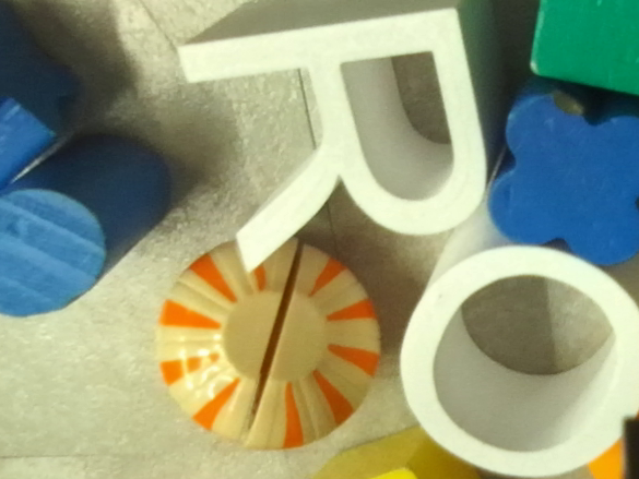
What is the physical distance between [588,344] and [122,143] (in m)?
0.135

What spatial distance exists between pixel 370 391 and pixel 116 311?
0.077m

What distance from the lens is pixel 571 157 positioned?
257 millimetres

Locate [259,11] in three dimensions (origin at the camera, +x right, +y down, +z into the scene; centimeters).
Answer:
(-1.3, -5.4, 29.3)

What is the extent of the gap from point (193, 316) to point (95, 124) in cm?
6.4

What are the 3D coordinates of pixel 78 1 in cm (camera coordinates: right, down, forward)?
(-5.8, -5.9, 32.2)

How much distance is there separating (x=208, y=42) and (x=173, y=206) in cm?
7.7

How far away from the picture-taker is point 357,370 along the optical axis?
12.09 inches

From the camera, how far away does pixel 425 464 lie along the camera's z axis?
0.318 meters

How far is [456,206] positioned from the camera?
0.271 m

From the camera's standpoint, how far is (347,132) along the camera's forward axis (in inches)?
10.64

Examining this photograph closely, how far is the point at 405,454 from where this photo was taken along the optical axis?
0.320 meters

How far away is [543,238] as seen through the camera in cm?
26.7

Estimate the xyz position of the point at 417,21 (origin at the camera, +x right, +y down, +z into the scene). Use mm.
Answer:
(22, -47, 256)

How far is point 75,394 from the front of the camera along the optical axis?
376 mm

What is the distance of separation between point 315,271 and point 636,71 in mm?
100

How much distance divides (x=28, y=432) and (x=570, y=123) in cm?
21.4

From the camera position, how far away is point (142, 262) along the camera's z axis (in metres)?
0.349
